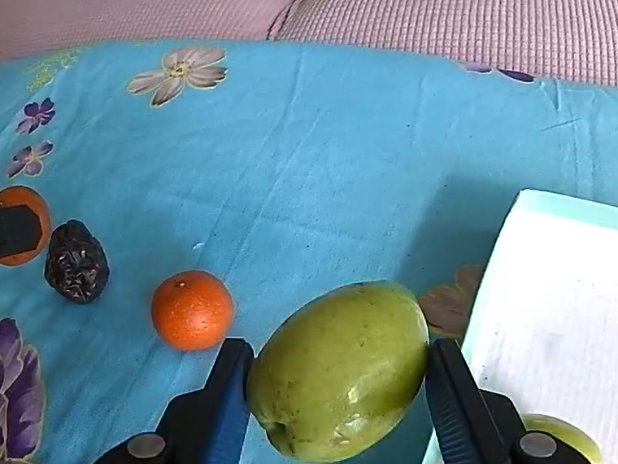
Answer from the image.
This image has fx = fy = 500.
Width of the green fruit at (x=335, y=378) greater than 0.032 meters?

Yes

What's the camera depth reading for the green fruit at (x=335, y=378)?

0.104 meters

